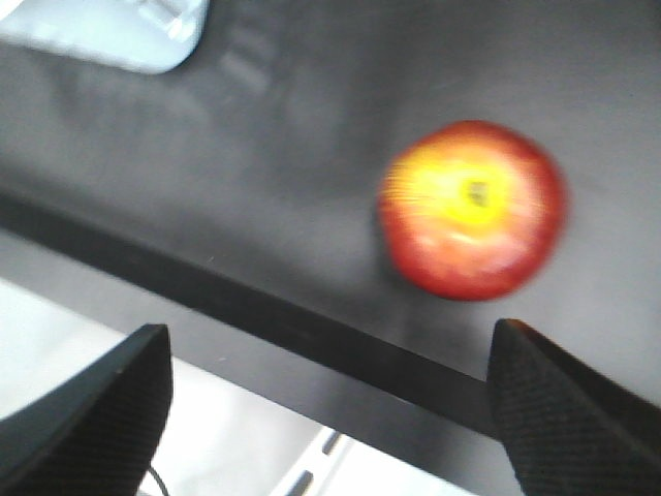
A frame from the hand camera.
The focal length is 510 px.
Distance the end effector must still advance to come level with the red-and-yellow apple (cm)?
8.4 cm

State the lateral offset of the red-and-yellow apple with respect to the gripper tips. Answer in cm.
Right by 5.5 cm

Tell me whether the red-and-yellow apple is above or below the gripper axis in the wrist view, and how far. Answer in cm.
Up by 0.8 cm

